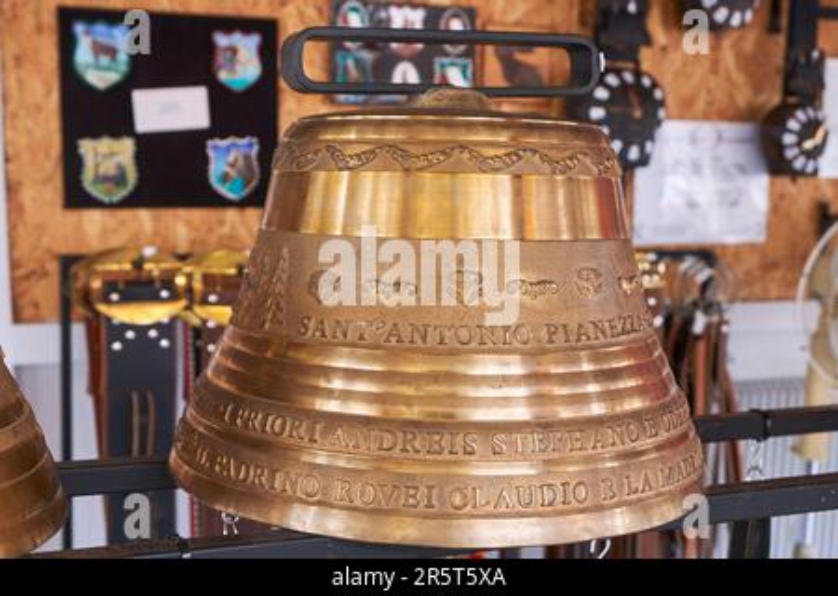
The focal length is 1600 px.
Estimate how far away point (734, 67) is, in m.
2.619
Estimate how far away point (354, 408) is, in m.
0.816
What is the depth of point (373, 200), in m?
0.825
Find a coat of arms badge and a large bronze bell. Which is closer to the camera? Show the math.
Coat of arms badge: at (101, 53), depth ≈ 214.1 cm
Large bronze bell: at (444, 362), depth ≈ 81.1 cm
Comparison: 81.1 < 214.1
Answer: large bronze bell
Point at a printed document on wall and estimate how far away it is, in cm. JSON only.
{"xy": [702, 187], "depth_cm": 262.8}
